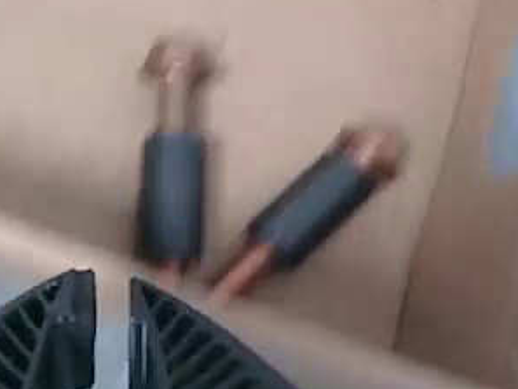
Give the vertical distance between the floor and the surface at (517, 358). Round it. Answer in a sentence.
It's 2 in up.
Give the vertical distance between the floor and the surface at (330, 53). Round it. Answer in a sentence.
It's 0 in up.
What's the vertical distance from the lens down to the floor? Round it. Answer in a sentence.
It's 8 in up.
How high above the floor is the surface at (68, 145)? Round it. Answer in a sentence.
Its height is 0 in.
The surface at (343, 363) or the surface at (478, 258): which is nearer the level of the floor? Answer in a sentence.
The surface at (478, 258) is lower.
